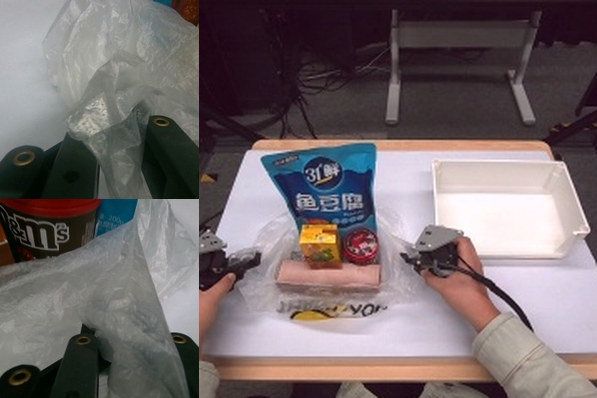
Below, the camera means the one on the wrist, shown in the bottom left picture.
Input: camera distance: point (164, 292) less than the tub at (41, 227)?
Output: No
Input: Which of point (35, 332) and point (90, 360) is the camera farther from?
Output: point (35, 332)
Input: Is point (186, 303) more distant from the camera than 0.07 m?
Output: Yes
